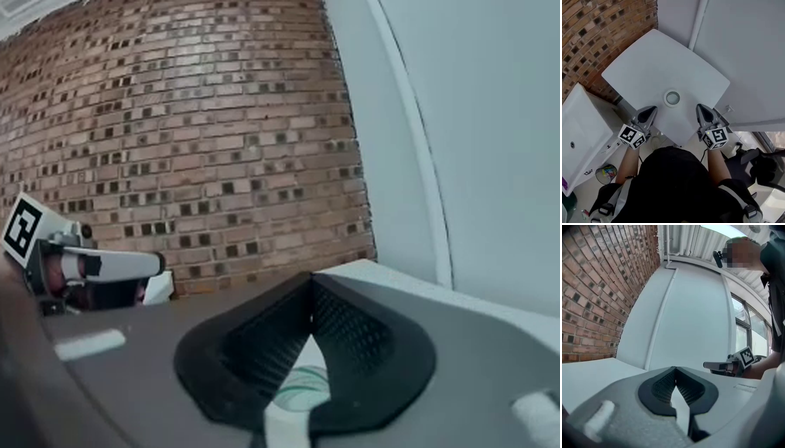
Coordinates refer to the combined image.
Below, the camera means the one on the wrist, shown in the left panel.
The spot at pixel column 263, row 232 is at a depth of 847 mm.
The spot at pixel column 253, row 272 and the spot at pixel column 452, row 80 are 878 mm apart.
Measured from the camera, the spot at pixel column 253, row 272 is 857 mm away.
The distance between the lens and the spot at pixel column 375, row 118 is 661 mm.
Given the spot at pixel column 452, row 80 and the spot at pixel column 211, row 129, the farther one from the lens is the spot at pixel column 211, row 129.
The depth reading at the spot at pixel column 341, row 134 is 835 mm.
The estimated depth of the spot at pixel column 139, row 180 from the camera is 798 mm.
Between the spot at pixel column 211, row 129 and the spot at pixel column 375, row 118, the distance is 648 mm.
